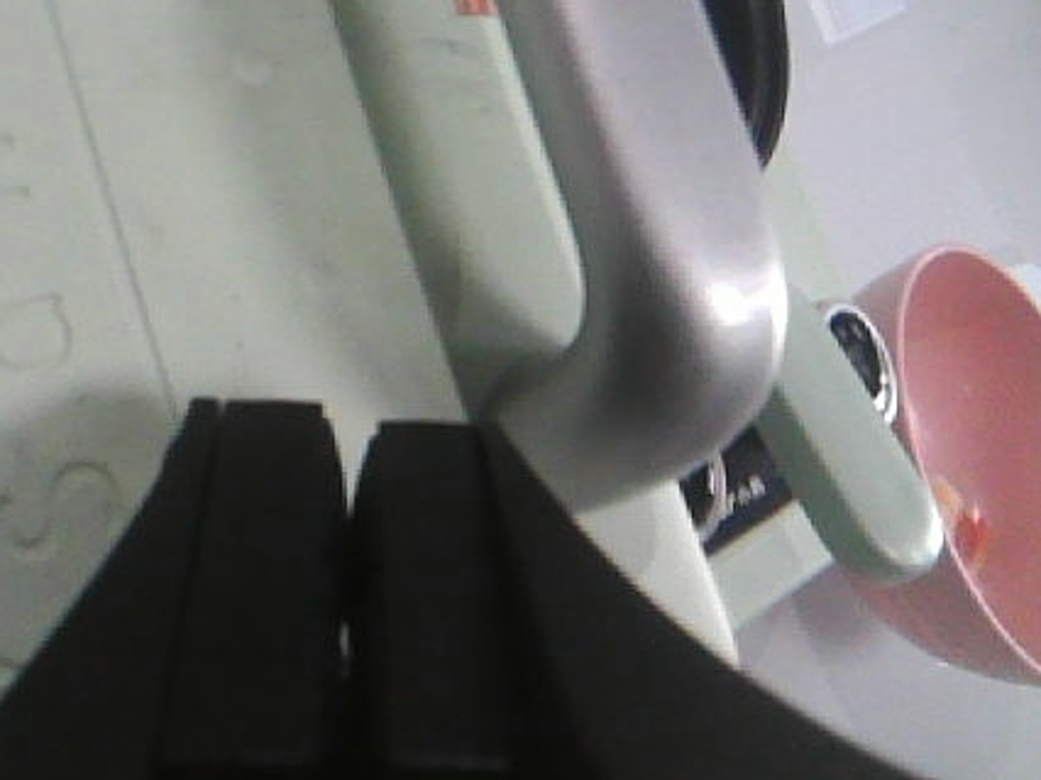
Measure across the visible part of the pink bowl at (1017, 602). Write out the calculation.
Actual span ≈ 13.0 cm
Edges: (989, 260), (989, 673)
Span in pixels = 673 - 260 = 413 px
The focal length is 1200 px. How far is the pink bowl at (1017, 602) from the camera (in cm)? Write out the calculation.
Depth = focal length × actual span / span in pixels = 1200 × 13.0 / 413 = 37.8 cm
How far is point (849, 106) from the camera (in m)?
0.481
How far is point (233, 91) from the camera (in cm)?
15.5
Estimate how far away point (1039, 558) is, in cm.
39.3
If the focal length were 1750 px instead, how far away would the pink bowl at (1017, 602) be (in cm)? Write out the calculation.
Depth = focal length × actual span / span in pixels = 1750 × 13.0 / 413 = 55.1 cm
